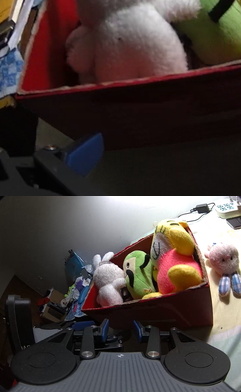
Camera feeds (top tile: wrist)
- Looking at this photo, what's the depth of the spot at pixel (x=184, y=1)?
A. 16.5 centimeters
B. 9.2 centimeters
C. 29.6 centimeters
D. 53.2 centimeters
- A
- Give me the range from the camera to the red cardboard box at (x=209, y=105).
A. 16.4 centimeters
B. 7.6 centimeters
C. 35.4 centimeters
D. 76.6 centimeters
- A
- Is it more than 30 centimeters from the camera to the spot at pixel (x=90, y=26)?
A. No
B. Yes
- A
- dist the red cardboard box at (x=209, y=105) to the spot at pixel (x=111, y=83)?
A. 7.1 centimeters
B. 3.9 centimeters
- A
